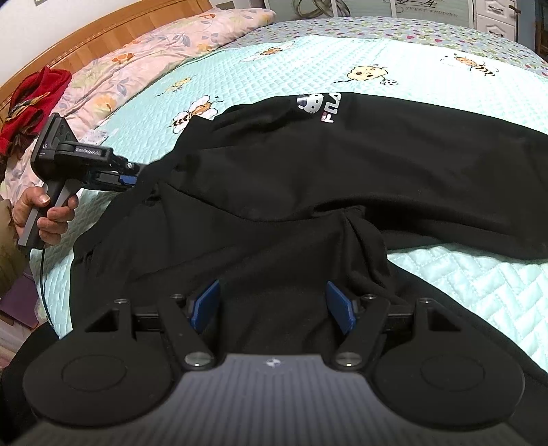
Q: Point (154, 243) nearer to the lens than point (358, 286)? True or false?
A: False.
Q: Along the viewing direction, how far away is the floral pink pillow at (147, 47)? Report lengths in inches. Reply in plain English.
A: Looks like 36.7 inches.
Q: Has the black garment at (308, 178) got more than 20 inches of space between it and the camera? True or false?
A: False.
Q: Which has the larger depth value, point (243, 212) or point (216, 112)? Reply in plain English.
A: I think point (216, 112).
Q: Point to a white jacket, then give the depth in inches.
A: This photo doesn't show any white jacket.
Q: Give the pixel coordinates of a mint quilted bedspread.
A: (472, 281)
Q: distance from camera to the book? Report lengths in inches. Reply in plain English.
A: I don't see a book.
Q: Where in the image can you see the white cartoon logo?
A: (318, 104)
